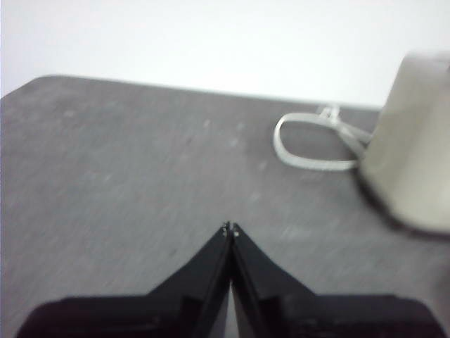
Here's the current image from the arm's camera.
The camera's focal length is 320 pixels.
How far in front of the tool tip does the toaster at pixel (415, 148) sit along the tool axis, ignoring sideways offset?
228 mm

How far across, left or right, is the toaster at pixel (415, 148) from the jaws?
right 206 mm

